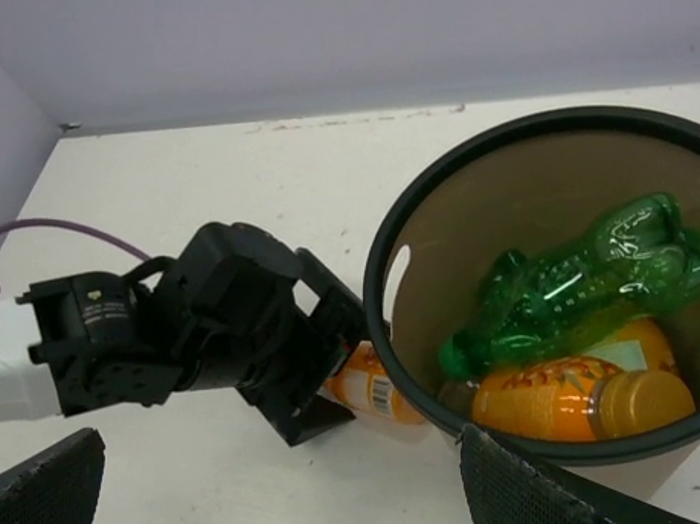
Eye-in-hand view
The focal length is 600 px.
A hand reaching in from which edge of the photo is more likely to knock the green bottle at pixel (548, 306), right or left? Right.
If this photo were printed as a transparency, would the green bottle at pixel (548, 306) appear on the left or right when viewed face-down? Left.
The cap at pixel (639, 401) never gets reached by a sideways scan starting at the image centre if the scan goes which way, right or left? Left.
